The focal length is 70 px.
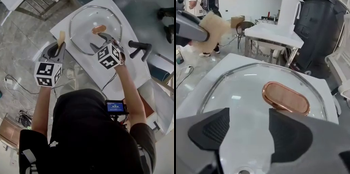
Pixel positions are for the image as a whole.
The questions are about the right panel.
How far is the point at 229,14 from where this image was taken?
2.702 metres

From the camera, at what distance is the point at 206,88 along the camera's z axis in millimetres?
150

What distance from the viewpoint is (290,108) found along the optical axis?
110 millimetres

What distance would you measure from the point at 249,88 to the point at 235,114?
0.230ft

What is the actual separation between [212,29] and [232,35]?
3.035 metres

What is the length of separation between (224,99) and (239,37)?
2.228 meters

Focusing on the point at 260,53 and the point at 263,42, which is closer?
the point at 263,42

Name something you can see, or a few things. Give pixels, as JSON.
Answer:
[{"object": "round glass pot lid", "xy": [237, 92]}]

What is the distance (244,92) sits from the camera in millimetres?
175

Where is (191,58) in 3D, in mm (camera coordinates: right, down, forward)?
(-1681, -604, 1096)

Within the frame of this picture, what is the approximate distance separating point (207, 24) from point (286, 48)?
882 millimetres

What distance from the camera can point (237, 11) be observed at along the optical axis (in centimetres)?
259.5

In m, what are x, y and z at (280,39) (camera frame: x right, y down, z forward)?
(0.146, -0.353, 0.476)

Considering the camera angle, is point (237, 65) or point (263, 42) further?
point (263, 42)

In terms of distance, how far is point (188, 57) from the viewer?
108.8cm

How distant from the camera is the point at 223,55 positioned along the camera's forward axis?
140.6cm

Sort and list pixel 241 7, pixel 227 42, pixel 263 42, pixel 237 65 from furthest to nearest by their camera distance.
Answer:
pixel 241 7, pixel 227 42, pixel 263 42, pixel 237 65

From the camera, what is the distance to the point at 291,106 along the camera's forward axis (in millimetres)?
112
